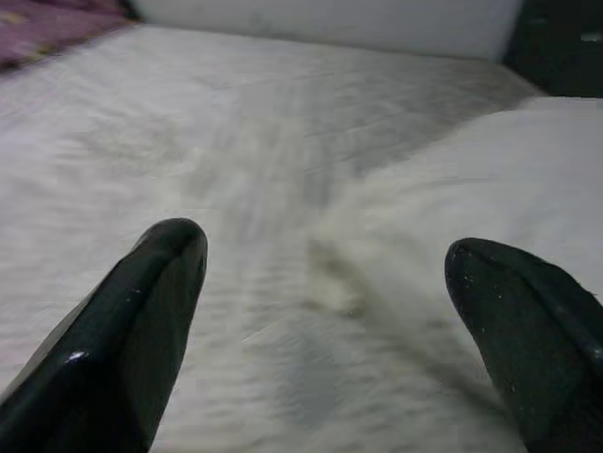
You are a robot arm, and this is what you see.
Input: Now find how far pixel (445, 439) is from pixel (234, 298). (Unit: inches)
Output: ~8.3 in
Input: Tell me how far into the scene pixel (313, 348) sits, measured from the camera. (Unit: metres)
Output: ~0.337 m
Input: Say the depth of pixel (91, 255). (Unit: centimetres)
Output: ~40.8 cm
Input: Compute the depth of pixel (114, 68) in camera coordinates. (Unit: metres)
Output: ~0.920 m
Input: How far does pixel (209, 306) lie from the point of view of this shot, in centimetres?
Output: ~36.4 cm
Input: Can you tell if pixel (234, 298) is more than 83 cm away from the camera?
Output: no
